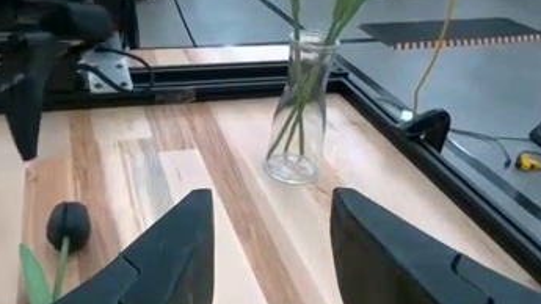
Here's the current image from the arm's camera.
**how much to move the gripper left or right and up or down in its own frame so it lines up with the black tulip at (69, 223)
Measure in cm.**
left by 13.3, then down by 15.5

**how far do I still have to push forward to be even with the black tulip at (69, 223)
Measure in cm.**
24.8

